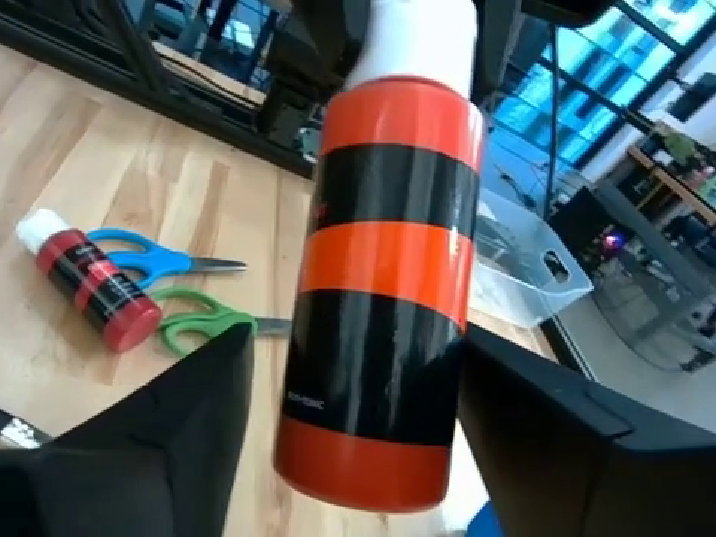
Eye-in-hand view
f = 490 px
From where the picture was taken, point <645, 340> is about 126.4 in away.
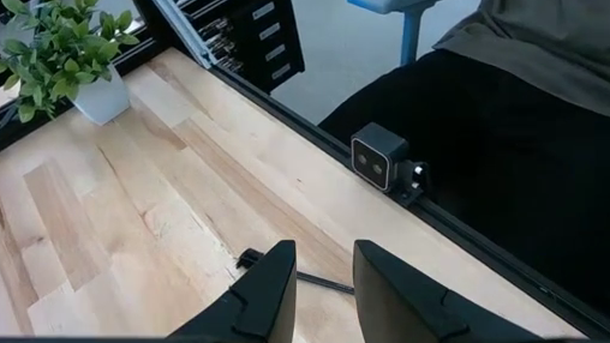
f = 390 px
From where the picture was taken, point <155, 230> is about 15.0 in away.
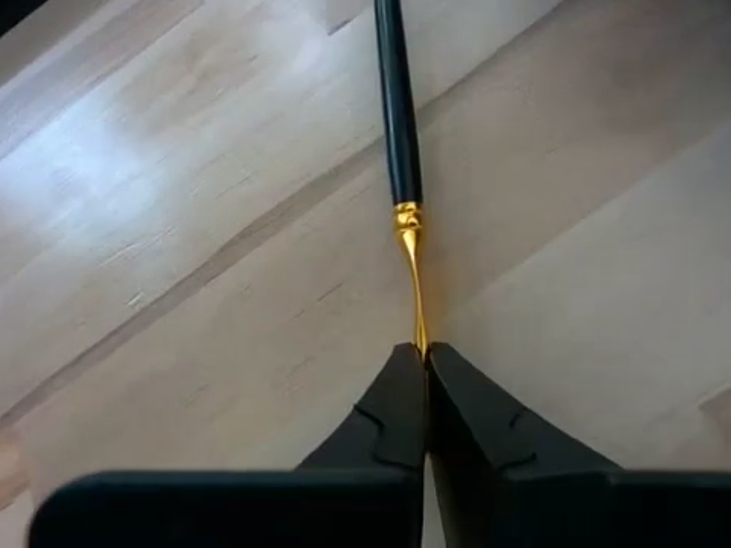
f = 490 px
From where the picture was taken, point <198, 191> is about 5.5 in away.
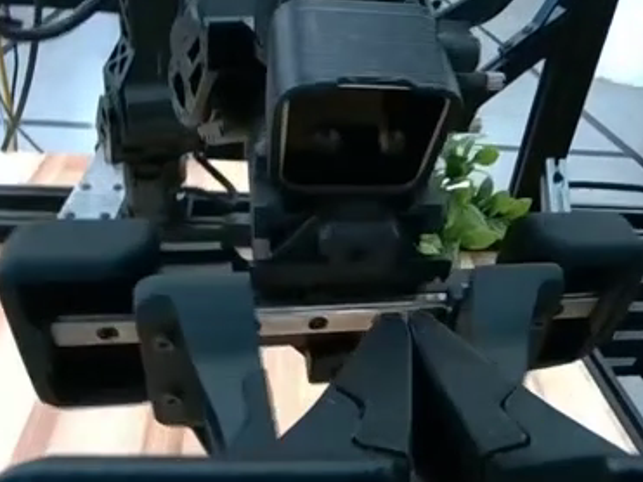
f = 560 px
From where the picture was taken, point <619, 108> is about 131.5 in away.
